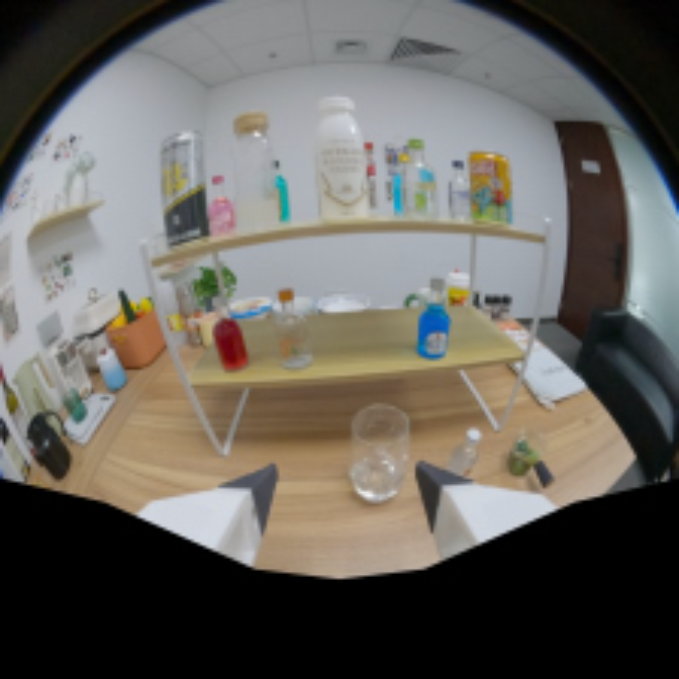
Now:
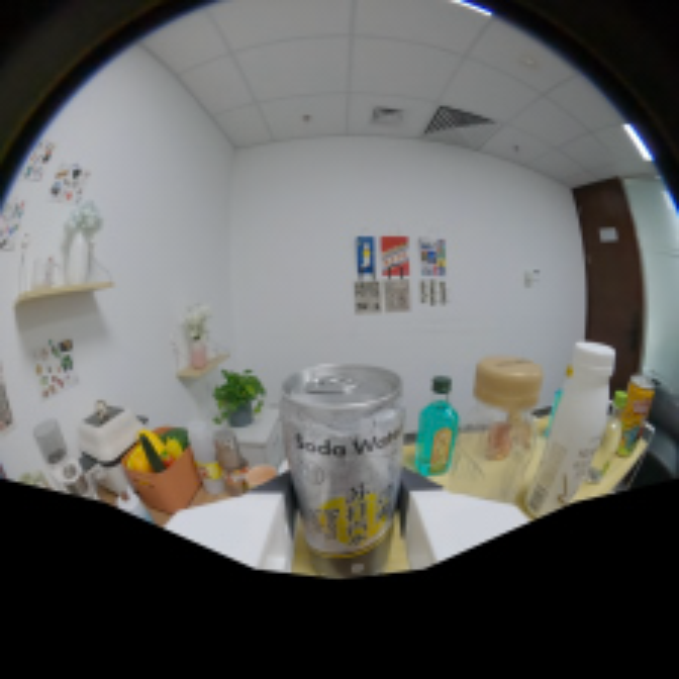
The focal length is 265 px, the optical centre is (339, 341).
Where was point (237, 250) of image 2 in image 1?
[213, 168]
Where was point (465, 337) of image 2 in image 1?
[434, 236]
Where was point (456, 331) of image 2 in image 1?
hidden
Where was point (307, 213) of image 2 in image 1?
[276, 129]
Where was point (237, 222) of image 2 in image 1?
[212, 145]
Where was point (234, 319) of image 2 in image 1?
hidden
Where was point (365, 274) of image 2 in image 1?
hidden
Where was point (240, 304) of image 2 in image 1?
hidden
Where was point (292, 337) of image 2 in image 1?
hidden
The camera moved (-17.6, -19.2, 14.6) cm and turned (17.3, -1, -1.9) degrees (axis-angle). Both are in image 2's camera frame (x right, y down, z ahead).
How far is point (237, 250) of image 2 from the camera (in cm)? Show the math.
In image 1: (213, 168)
Lens distortion: too large to triangulate
Estimated depth ≈ 182.4 cm
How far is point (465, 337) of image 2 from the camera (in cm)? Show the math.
In image 1: (434, 236)
Lens distortion: too large to triangulate
Estimated depth ≈ 195.4 cm
